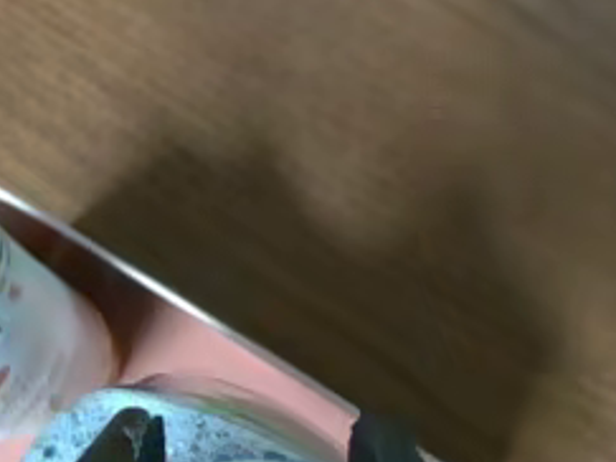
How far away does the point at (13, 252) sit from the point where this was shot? 0.169 metres
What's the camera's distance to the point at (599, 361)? 0.319 metres
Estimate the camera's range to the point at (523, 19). 0.339 metres
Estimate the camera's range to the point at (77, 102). 0.325 metres
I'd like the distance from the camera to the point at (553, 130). 0.332 metres
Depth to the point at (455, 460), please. 0.311 metres
